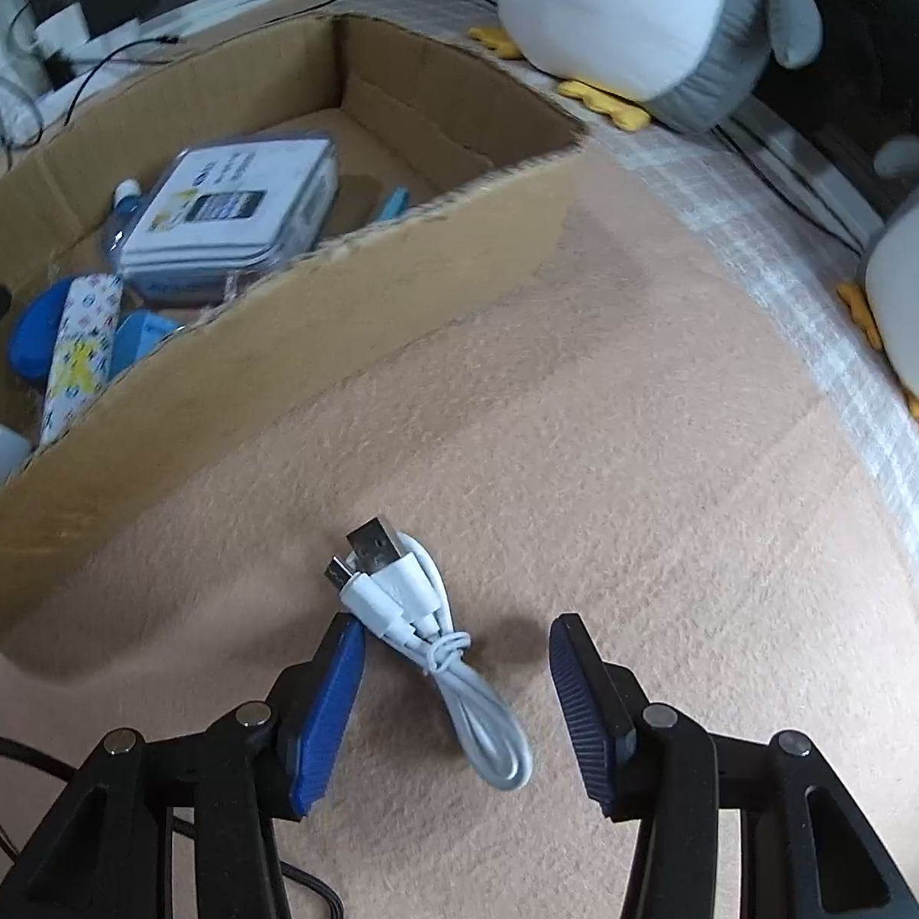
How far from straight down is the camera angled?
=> 19 deg
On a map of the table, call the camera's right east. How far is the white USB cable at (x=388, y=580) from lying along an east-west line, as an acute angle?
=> 53 deg
